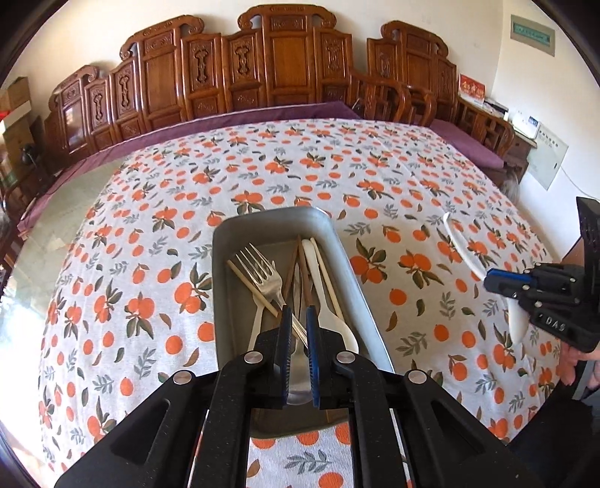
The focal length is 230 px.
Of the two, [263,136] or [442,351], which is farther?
[263,136]

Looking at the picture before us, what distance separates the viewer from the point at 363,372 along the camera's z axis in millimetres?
65

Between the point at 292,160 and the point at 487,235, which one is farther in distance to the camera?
the point at 292,160

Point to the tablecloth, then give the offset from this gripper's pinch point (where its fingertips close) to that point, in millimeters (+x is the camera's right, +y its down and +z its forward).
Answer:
(149, 225), offset (-238, -82, 179)

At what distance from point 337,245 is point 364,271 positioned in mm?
62

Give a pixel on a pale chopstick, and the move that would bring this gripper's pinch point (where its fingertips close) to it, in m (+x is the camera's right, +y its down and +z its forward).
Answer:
(251, 285), offset (-0.050, -0.003, 0.104)

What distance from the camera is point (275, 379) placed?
0.223 ft

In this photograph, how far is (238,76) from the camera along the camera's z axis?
35.62 inches

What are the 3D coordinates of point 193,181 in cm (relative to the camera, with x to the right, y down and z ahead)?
(-19.9, -13.9, 38.3)

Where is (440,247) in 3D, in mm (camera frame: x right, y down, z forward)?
(201, -11, 287)

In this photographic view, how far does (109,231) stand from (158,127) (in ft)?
3.46

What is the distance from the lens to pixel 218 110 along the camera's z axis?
1.00 meters

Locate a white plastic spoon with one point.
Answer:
(345,334)

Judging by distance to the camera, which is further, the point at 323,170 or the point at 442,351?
the point at 323,170

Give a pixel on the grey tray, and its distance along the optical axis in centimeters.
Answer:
(345, 273), 21.7 centimeters

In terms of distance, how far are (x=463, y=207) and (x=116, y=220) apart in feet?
2.13

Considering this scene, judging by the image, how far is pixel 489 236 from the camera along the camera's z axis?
30.9cm

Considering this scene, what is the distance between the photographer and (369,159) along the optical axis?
436 mm

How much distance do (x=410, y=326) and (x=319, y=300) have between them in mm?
103

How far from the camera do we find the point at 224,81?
90.6 centimetres

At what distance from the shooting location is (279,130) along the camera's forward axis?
529mm
